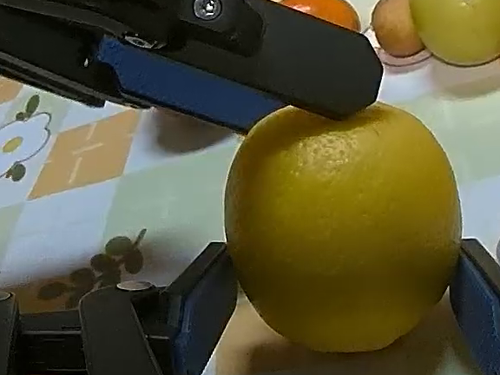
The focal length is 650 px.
If a crop mistakenly cut the yellow lemon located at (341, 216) out of the photo, which half was kept, left or right? left
Should a person facing the camera turn right to look at the yellow lemon? no
